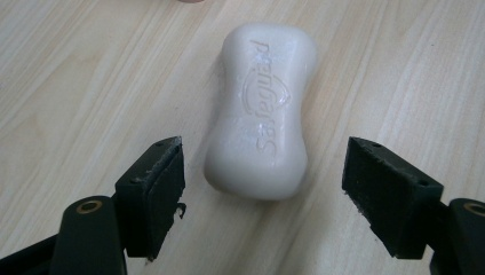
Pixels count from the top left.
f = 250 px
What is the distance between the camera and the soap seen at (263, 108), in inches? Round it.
4
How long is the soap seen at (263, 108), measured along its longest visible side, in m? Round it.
0.09
